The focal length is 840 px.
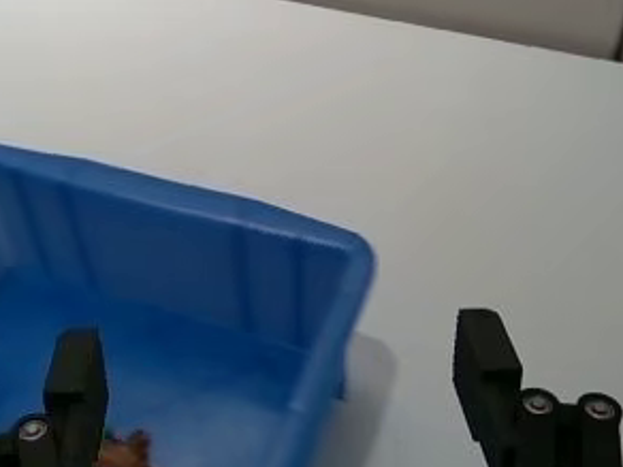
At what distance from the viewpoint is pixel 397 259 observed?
0.392 meters

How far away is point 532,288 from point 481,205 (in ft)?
0.169

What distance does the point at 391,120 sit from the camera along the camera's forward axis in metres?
0.454

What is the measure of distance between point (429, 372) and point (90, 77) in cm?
26.3

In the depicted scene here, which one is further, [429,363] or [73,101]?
[73,101]

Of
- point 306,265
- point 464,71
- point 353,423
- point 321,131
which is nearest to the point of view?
point 306,265

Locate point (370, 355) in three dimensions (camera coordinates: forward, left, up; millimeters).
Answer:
(359, -24, -50)

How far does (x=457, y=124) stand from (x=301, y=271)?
0.174 metres

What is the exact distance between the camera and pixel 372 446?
332 millimetres

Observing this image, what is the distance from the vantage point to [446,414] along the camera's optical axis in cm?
34.1

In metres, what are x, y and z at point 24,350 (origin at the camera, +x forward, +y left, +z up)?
(0.354, 0.121, -0.049)

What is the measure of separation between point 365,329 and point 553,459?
220mm

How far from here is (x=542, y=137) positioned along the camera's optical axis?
44.4 cm

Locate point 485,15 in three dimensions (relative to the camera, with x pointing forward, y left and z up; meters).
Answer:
(0.507, -0.106, 0.133)

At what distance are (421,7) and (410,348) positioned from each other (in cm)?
24.7

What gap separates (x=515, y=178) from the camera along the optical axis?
424 mm

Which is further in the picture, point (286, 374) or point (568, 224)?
point (568, 224)

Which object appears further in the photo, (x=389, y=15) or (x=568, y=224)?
(x=389, y=15)

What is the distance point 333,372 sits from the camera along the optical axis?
278 mm

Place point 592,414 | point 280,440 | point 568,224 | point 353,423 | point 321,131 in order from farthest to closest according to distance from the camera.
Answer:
point 321,131 > point 568,224 > point 353,423 > point 280,440 > point 592,414

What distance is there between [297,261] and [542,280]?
13.0 cm

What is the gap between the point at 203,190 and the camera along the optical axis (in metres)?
0.319

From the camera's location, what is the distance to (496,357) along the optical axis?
0.537 feet
